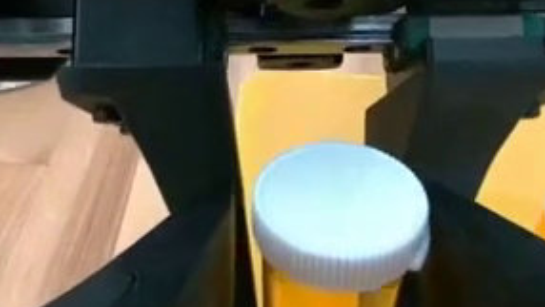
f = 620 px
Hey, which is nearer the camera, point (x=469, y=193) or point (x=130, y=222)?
point (x=469, y=193)

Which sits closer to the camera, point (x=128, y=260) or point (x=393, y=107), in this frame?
point (x=128, y=260)

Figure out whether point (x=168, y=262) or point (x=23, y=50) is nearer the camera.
point (x=168, y=262)

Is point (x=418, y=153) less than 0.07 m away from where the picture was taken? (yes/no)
no

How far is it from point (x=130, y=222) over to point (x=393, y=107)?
0.203 m

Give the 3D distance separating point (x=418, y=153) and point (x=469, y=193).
0.014 m

